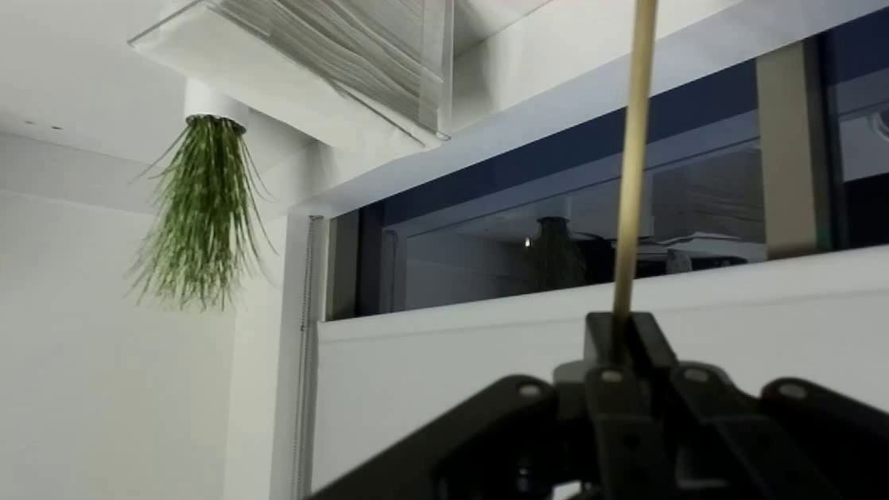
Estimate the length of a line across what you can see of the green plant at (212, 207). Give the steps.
Actual size ≈ 25.0 cm
Edges: (185, 306), (235, 123)
Size in the image = √((235 - 185)² + (306 - 123)²) = 190 px
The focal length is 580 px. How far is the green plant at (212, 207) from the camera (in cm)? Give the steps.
Distance = focal length · actual size / size in the image = 580 · 25.0 / 190 = 76.3 cm
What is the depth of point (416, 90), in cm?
55.4
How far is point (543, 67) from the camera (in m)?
0.625
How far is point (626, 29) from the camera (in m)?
0.550
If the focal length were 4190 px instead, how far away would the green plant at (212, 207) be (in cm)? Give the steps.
Distance = focal length · actual size / size in the image = 4190 · 25.0 / 190 = 551.3 cm
